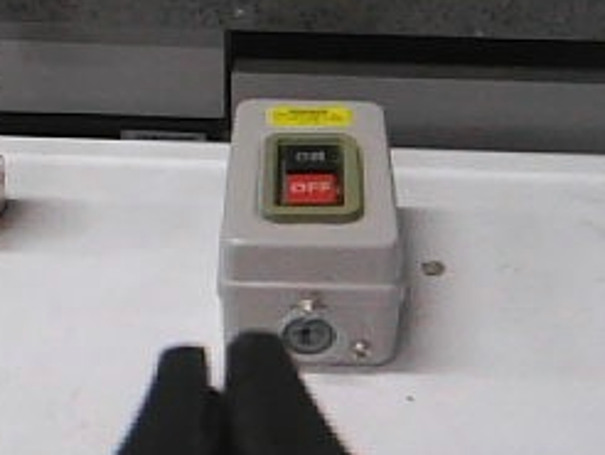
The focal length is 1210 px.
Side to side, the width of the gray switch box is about 5.5 centimeters.
